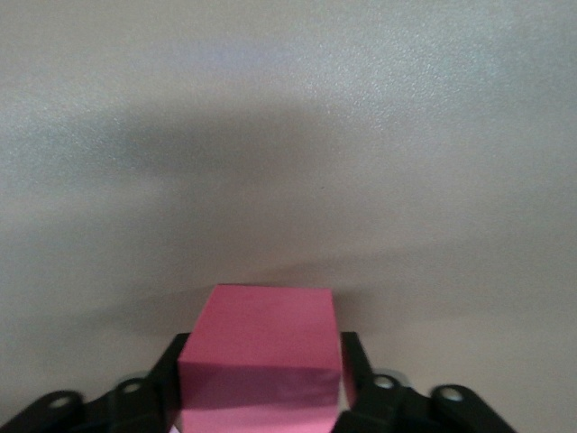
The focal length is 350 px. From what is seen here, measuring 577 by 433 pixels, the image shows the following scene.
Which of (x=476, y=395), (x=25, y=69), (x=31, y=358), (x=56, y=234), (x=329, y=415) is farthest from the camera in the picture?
(x=31, y=358)

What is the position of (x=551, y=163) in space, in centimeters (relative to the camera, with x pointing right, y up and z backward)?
(11.8, 2.5, -15.6)

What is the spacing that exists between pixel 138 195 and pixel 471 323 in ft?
0.59

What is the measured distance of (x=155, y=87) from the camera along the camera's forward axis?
0.494ft

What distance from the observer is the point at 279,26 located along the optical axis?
0.467 feet

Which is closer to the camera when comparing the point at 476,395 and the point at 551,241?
the point at 476,395

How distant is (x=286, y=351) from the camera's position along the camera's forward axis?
0.430 feet

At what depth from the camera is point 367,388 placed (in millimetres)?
110

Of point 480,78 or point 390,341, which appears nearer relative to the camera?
point 480,78

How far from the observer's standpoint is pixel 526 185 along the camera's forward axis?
6.28 inches

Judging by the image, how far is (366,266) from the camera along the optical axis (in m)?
0.17

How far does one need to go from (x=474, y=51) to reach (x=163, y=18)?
0.13 metres

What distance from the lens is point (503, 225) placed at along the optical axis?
0.17 m

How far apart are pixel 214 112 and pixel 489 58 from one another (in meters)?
0.12

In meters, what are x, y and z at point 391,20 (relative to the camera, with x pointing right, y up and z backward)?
(0.041, 0.080, -0.140)

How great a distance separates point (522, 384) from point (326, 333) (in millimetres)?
134

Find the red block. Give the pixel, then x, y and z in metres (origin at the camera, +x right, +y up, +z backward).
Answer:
(266, 329), at (-0.010, -0.046, -0.144)

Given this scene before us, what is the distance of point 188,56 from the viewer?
0.480 feet
